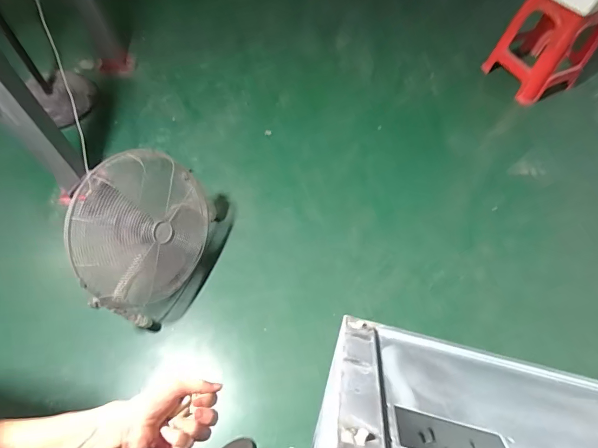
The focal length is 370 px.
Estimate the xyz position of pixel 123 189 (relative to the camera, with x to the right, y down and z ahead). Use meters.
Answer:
(-0.651, -0.129, 1.359)

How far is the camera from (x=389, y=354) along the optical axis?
551 mm

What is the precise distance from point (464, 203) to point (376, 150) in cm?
47.2

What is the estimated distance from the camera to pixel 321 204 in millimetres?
1668

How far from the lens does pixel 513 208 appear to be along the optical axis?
1.661m

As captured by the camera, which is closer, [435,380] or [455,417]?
[455,417]

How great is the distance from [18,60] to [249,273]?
1466 mm

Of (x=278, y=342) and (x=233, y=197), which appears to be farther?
(x=233, y=197)

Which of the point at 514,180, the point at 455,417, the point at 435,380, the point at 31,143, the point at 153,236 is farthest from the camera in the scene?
the point at 514,180

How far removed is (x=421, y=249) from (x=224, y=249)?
32.90 inches

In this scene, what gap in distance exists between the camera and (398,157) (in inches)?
68.70

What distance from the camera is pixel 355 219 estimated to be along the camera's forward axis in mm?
1640

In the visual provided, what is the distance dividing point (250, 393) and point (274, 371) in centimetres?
11.1

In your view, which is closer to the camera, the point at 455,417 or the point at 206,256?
the point at 455,417

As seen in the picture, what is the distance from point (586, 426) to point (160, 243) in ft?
3.735

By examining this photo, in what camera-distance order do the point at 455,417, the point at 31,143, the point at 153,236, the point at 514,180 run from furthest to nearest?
the point at 514,180
the point at 31,143
the point at 153,236
the point at 455,417

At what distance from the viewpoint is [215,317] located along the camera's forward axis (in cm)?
141.8

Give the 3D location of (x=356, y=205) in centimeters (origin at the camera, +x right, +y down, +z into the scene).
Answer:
(25.7, -8.2, 165.2)

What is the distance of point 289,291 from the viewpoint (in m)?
1.543

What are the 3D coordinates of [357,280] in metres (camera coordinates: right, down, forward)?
(0.247, 0.238, 1.557)

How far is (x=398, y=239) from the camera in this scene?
5.163 feet

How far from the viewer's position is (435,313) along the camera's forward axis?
1431mm

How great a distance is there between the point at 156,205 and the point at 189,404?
1131 mm
